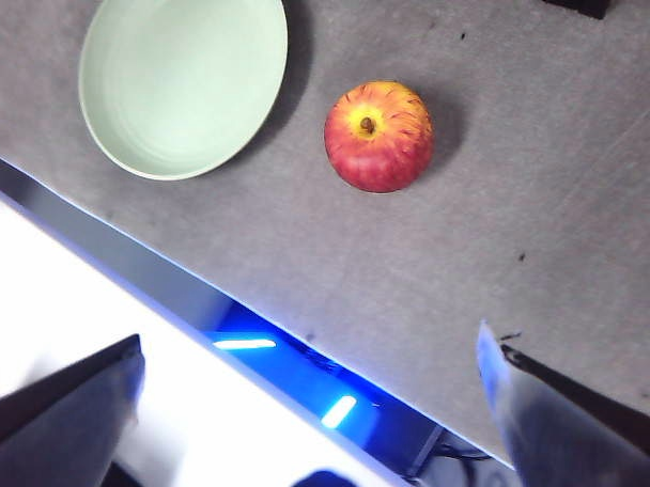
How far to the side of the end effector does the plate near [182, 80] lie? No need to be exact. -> Left by 5 inches
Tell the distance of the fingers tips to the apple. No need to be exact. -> 8 inches
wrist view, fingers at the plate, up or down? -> Up
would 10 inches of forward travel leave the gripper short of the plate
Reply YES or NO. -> YES
